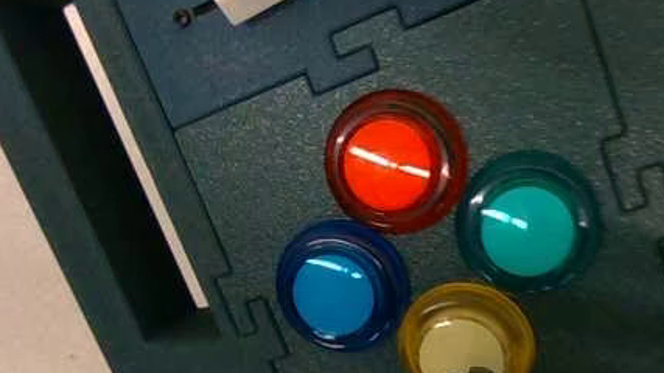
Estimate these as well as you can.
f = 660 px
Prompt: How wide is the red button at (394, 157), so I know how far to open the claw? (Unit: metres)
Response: About 0.031m

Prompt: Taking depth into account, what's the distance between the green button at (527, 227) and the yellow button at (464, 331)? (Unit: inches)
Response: About 1.1in

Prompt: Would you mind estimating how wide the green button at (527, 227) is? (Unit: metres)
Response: About 0.020m

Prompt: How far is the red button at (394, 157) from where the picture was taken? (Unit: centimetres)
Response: About 14.4cm

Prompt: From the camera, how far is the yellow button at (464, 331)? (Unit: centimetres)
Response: About 15.1cm

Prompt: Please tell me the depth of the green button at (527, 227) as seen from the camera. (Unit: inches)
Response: About 5.6in

